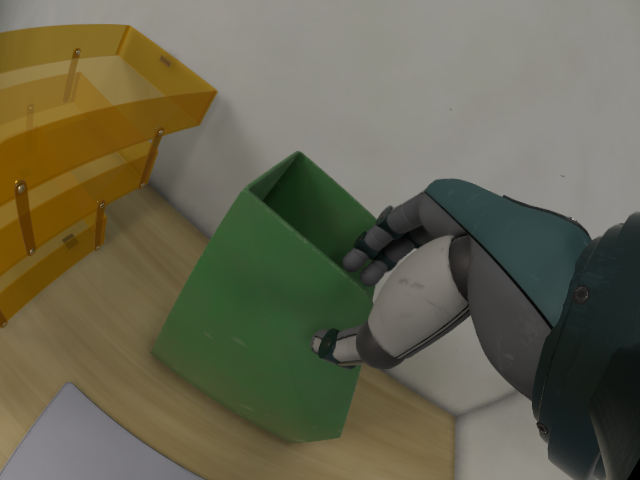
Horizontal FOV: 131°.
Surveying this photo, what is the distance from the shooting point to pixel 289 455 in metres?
0.332

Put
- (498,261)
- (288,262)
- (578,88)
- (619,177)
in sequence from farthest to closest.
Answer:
1. (619,177)
2. (578,88)
3. (288,262)
4. (498,261)

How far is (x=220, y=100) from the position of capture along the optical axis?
0.363 meters

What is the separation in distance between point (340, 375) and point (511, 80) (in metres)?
0.384

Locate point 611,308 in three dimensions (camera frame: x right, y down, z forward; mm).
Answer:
(47, 11, 26)

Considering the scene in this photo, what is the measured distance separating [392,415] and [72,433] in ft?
1.880

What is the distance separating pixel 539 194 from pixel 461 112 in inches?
6.57

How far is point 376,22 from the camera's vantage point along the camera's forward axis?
0.864 ft

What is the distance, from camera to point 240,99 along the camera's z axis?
1.168 feet

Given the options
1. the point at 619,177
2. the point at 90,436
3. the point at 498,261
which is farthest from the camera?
the point at 619,177

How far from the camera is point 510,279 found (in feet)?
0.176

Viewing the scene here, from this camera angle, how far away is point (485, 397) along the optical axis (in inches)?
22.06

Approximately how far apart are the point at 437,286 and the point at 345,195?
0.161 m

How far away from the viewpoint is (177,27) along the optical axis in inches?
12.19

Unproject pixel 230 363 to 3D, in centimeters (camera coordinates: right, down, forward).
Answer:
(-8.8, 12.1, 24.7)

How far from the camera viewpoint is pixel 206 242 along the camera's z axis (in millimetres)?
493

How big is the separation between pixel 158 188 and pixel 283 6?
39.4 cm

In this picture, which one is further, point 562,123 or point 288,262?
point 562,123

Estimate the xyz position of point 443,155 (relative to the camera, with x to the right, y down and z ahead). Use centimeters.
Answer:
(16.1, -11.0, 32.9)

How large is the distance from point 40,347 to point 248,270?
32.1 centimetres

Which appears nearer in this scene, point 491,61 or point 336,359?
point 336,359

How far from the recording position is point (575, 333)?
33mm
